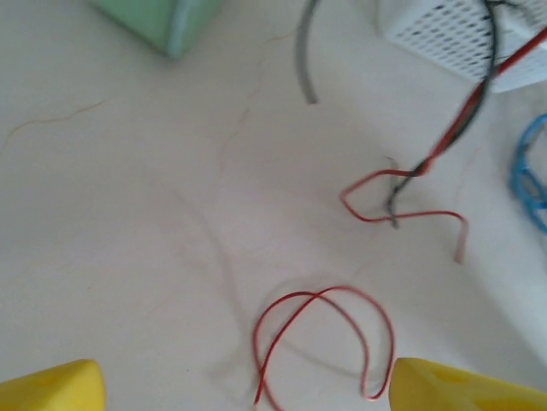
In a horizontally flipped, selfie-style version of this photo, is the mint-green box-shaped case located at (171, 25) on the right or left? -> Right
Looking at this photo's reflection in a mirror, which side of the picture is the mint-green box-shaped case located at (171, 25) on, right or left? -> Right
